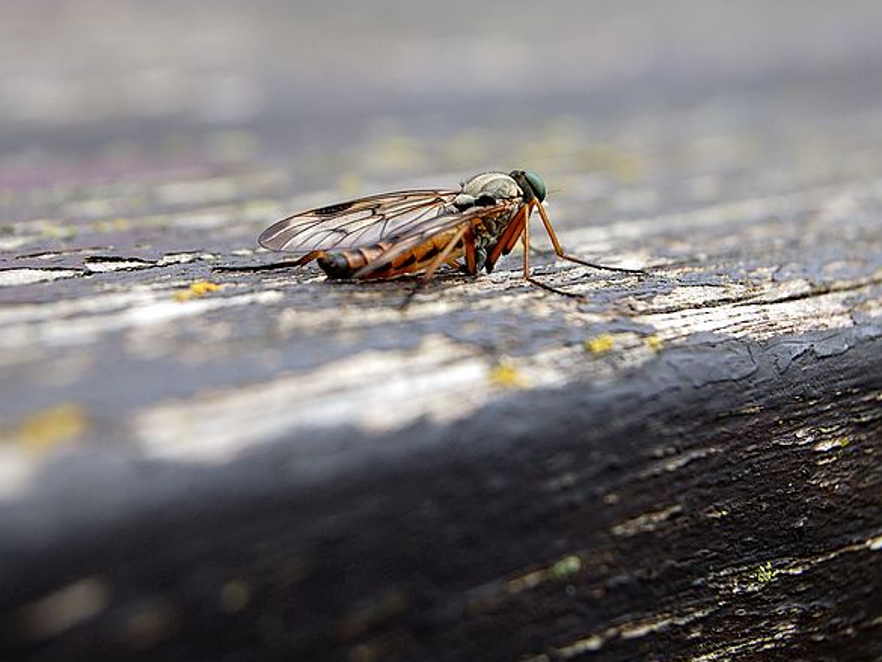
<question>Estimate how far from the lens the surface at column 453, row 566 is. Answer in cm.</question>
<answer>Estimated at 7 cm.</answer>
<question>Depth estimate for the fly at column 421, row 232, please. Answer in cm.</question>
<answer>The fly at column 421, row 232 sits about 10 cm away.</answer>
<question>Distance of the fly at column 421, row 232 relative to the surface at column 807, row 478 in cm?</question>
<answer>roughly 2 cm</answer>
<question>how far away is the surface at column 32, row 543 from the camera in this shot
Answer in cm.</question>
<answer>That's 7 cm.</answer>
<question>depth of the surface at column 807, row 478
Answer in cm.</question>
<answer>The depth is 8 cm.</answer>
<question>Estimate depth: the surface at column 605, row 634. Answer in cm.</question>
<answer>8 cm from the camera.</answer>
